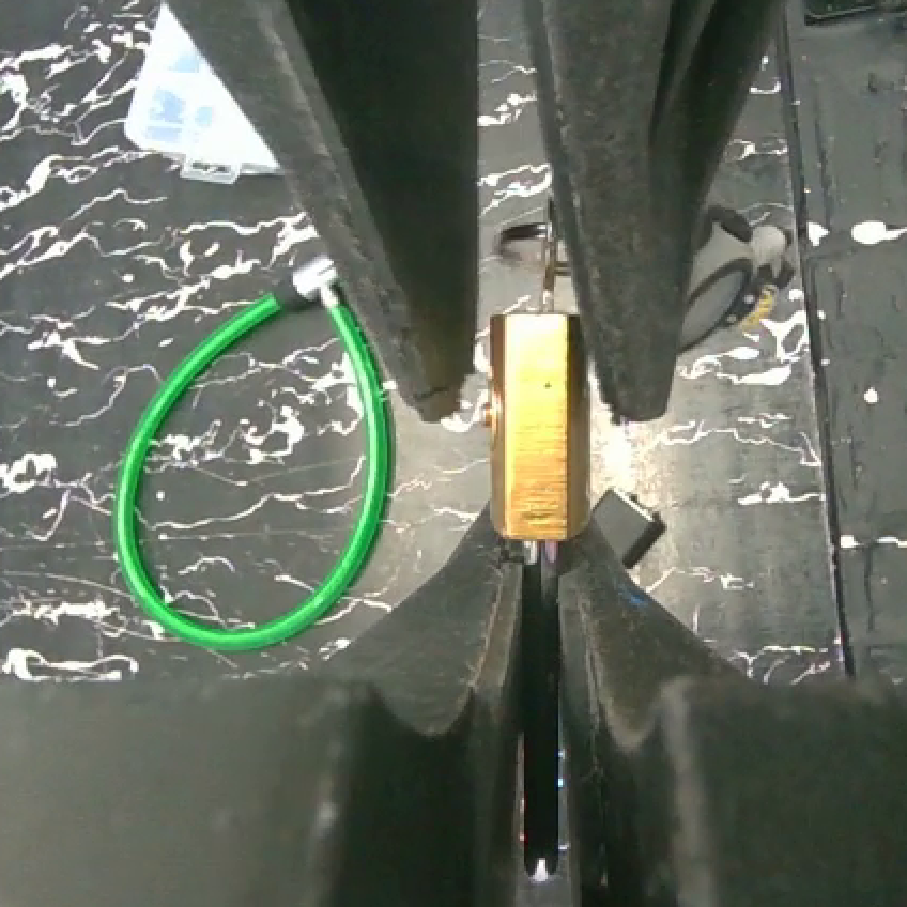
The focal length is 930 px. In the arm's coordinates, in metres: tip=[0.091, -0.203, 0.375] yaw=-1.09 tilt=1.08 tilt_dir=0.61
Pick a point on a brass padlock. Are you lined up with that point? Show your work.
Brass padlock: pixel (542, 431)
Spot straight below the gripper: (715, 562)
Gap right in the image ≈ 0.011 m, after correcting for the viewing angle (in raw pixels, the point is left of the landing spot)
Gap up in the image ≈ 0.007 m
Image right, in the arm's axes = (cos(yaw), sin(yaw)) = (cos(-1.09), sin(-1.09)) = (0.462, -0.887)
Image up, in the arm's axes = (-sin(yaw), cos(yaw)) = (0.887, 0.462)
Move = gap right × image right + gap up × image up = 0.011 × (0.462, -0.887) + 0.007 × (0.887, 0.462) = (0.011, -0.007) m
Target = tip + move = (0.091, -0.203) + (0.011, -0.007) = (0.102, -0.210) m
Distance to move = √(0.011² + (-0.007)²) = 0.013 m
Lined up (within 0.02 m)? 0.013 < 0.02, so yes
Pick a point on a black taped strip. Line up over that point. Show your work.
Black taped strip: pixel (905, 311)
Spot straight below the gripper: (715, 562)
Gap right in the image ≈ 0.106 m
Gap up in the image ≈ 0.131 m
Image right, in the arm's axes = (cos(yaw), sin(yaw)) = (cos(-1.09), sin(-1.09)) = (0.462, -0.887)
Image up, in the arm's axes = (-sin(yaw), cos(yaw)) = (0.887, 0.462)
Move = gap right × image right + gap up × image up = 0.106 × (0.462, -0.887) + 0.131 × (0.887, 0.462) = (0.165, -0.033) m
Target = tip + move = (0.091, -0.203) + (0.165, -0.033) = (0.256, -0.236) m
Distance to move = √(0.165² + (-0.033)²) = 0.168 m
Lined up to begin with (within 0.02 m)? 0.168 ≥ 0.02, so no
